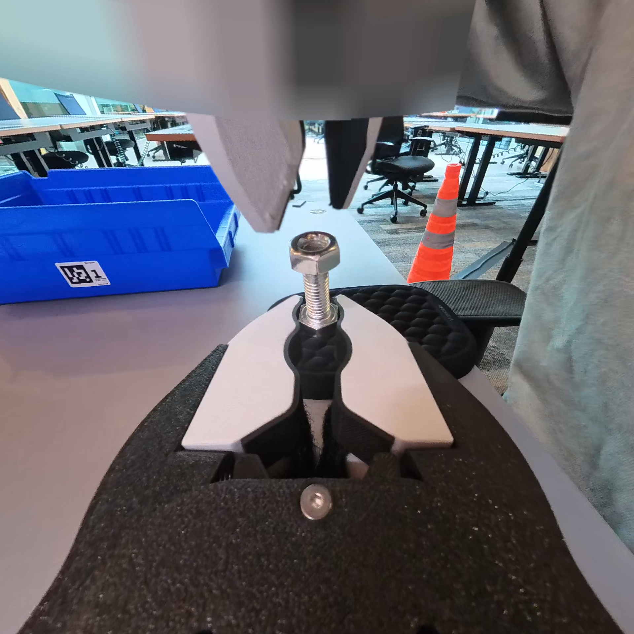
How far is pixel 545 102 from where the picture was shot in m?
0.211

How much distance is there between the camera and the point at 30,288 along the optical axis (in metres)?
0.285

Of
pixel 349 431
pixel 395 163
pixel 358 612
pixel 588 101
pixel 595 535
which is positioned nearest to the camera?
pixel 358 612

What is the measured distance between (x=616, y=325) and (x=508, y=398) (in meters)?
0.102

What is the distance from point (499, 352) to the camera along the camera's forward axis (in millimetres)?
1220

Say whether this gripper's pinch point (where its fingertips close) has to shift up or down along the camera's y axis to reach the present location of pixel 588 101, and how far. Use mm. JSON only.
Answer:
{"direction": "up", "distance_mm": 120}

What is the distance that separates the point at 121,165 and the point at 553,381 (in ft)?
16.276

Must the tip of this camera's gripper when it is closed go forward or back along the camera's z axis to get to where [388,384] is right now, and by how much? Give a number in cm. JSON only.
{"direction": "back", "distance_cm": 6.6}

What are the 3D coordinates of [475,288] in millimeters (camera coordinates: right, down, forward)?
(231, -42, 387)

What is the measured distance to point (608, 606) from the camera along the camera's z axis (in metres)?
0.114

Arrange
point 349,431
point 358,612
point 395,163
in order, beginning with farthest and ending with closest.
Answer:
point 395,163
point 349,431
point 358,612

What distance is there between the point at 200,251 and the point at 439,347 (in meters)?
0.254

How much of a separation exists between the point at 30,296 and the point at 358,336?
384mm

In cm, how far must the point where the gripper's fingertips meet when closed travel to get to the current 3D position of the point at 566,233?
17.7

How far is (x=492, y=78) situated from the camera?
0.206m

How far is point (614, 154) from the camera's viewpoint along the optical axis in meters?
0.145

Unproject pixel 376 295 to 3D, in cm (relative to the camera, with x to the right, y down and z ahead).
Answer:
(6.0, -2.1, 26.8)

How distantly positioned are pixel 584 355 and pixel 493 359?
1.210m

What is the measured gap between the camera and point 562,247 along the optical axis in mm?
182

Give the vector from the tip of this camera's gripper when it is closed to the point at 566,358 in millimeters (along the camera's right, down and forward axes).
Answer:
(170, 37, 37)

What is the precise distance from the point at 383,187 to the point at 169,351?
11.543 feet

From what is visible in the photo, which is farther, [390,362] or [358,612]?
[390,362]

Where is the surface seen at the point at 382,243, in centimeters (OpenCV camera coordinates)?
(54.2, -60.2, 218.9)

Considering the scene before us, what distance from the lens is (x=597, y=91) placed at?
0.502 feet

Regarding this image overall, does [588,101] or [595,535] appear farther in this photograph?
[588,101]

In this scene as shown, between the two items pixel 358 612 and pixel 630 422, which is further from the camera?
pixel 630 422

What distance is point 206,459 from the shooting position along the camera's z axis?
0.200 ft
